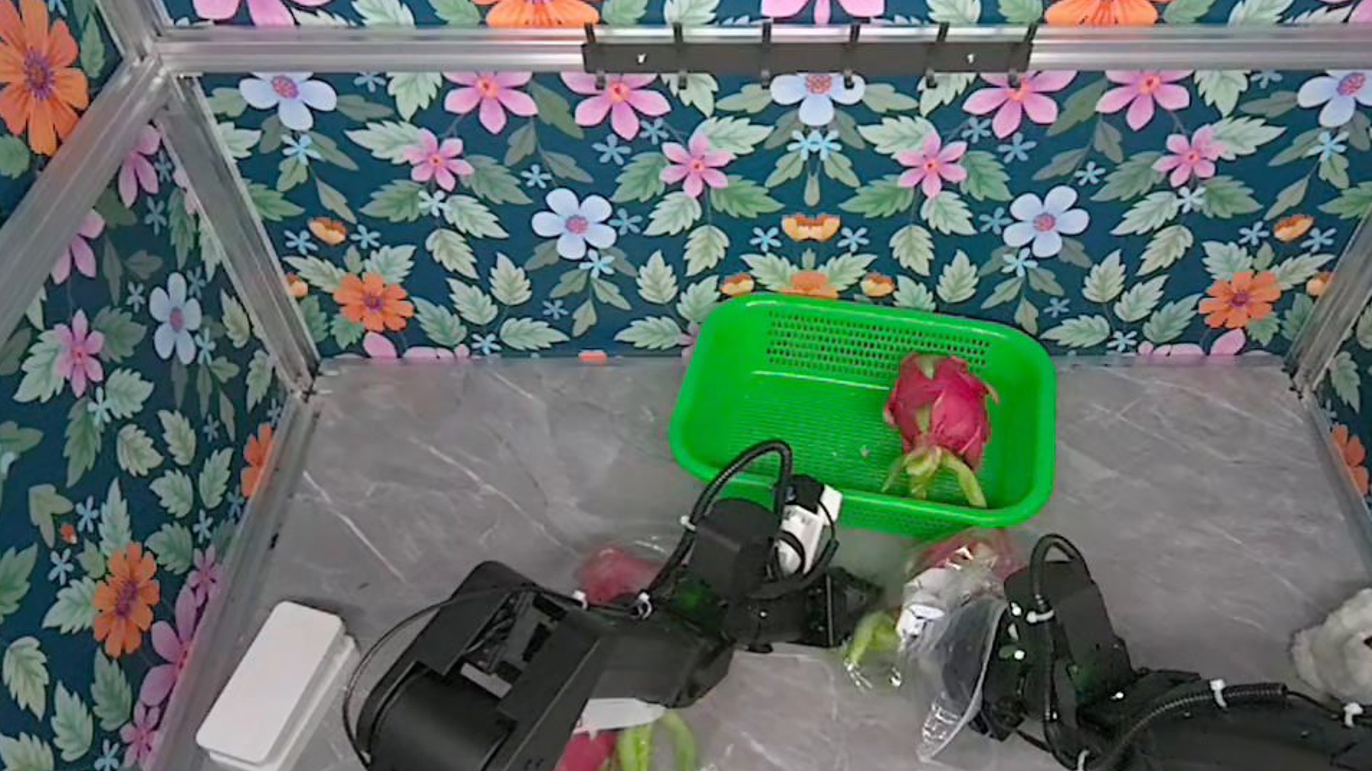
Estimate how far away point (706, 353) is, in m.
1.141
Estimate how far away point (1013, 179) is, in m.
1.074
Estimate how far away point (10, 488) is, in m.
0.804
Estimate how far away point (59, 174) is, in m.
0.822
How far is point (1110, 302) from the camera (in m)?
1.201
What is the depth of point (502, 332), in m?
1.224
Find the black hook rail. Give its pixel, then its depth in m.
(849, 58), 0.932 m
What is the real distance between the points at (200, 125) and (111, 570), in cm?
42.2
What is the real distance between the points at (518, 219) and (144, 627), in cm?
53.4
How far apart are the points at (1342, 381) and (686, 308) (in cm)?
75.2
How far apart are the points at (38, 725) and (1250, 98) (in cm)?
119.3
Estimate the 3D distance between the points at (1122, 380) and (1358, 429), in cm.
25.6
